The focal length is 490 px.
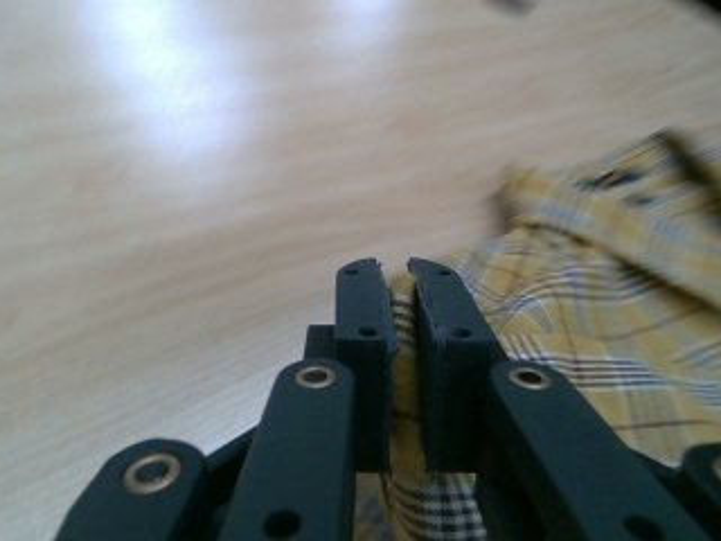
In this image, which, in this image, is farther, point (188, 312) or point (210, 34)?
point (210, 34)

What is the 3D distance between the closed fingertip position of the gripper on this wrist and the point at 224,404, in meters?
0.10

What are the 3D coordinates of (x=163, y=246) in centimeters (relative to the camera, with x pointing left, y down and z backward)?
(8.7, -1.0, -21.4)

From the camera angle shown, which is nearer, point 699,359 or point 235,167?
point 699,359

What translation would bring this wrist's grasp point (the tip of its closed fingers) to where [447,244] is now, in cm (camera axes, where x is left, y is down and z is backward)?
(-3.6, -2.0, -13.2)

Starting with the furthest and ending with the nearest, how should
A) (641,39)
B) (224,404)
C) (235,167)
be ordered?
1. (641,39)
2. (235,167)
3. (224,404)

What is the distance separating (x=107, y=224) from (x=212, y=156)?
0.215 ft

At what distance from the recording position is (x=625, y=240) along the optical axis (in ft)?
0.80

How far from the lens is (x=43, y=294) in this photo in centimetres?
18.9

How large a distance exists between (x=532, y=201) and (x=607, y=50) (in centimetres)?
26.4

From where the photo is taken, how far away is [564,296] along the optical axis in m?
0.22

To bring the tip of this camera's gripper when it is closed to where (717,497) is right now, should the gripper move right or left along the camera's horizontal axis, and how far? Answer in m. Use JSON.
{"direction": "right", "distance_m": 0.031}

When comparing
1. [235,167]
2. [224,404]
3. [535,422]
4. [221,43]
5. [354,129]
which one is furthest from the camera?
[221,43]

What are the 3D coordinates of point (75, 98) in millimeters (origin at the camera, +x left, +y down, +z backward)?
(155, -93, -261)

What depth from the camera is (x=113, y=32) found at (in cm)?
30.5

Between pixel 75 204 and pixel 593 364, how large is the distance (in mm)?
234

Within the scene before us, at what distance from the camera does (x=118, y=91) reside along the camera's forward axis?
0.27 meters

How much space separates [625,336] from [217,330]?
0.18 meters

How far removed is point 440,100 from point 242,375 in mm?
232

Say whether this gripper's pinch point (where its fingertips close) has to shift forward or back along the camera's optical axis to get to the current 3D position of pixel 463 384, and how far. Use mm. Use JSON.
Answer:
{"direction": "back", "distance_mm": 36}

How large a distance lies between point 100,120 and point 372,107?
0.513 ft

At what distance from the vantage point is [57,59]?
0.911 ft

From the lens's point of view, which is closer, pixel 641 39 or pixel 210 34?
pixel 210 34

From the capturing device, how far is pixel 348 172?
10.48 inches

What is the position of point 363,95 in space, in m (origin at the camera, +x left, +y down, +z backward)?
(-0.002, -0.112, -0.314)

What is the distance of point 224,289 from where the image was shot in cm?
20.6

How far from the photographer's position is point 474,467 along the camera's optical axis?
81mm
